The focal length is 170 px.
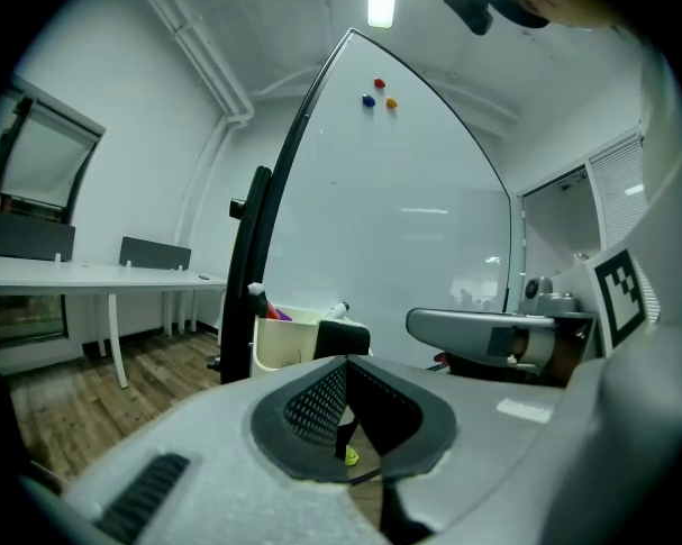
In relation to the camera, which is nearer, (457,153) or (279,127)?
(457,153)

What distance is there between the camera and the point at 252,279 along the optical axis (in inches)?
7.54

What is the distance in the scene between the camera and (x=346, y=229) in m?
0.246

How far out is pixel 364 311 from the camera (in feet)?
0.880

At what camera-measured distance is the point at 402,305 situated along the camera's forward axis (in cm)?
31.0

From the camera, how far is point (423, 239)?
1.070 feet

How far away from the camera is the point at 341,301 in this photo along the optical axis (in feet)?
0.814

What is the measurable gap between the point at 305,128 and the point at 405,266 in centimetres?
28.5

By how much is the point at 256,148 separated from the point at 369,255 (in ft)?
7.640

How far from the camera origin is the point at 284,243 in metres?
0.211

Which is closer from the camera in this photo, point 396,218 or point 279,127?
point 396,218

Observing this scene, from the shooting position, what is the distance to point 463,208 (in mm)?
413

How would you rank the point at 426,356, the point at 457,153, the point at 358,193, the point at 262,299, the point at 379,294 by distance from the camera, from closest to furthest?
the point at 262,299, the point at 358,193, the point at 379,294, the point at 426,356, the point at 457,153

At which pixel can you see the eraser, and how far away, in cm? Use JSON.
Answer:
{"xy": [343, 338], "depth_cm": 16.0}

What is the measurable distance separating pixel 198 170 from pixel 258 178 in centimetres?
224.3

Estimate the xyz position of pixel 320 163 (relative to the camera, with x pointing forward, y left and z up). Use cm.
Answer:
(22.3, 2.9, 15.9)

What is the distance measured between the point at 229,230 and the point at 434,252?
2.042m

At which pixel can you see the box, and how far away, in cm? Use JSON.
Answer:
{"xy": [280, 341], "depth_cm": 16.3}

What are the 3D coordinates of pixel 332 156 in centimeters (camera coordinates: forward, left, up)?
(22.9, 1.4, 17.6)
